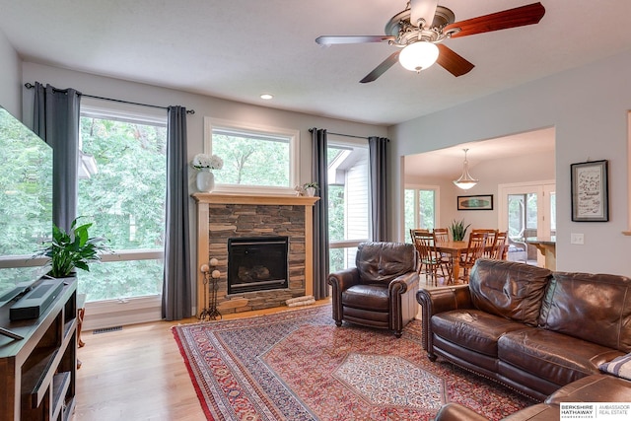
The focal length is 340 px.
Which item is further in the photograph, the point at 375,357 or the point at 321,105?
the point at 321,105

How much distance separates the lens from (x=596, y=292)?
2.30m

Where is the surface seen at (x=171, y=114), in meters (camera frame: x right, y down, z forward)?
(-1.76, -1.17, 4.09)

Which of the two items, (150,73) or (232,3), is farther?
(150,73)

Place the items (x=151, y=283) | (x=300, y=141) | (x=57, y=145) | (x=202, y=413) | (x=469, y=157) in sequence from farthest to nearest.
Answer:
(x=469, y=157), (x=300, y=141), (x=151, y=283), (x=57, y=145), (x=202, y=413)

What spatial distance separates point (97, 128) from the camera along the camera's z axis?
12.8ft

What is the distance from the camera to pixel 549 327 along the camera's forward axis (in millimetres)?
2443

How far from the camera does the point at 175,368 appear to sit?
284 cm

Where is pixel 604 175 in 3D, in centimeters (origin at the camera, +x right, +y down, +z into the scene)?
(283, -35, 328)

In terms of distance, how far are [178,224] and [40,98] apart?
1.85m

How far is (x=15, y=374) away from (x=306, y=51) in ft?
9.99

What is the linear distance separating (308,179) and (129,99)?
255 cm

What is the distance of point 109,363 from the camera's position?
2.93 metres

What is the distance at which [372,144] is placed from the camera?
5738 mm

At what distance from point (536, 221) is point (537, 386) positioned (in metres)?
6.51

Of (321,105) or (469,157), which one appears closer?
(321,105)

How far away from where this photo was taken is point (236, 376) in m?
2.67

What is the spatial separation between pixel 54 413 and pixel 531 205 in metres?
8.65

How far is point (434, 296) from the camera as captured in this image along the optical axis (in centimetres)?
292

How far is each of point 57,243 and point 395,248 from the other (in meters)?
3.37

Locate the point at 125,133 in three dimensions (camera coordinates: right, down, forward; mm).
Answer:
(-2295, -930, 4059)

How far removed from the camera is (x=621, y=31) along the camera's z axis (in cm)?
279

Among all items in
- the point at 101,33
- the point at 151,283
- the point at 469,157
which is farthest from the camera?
the point at 469,157
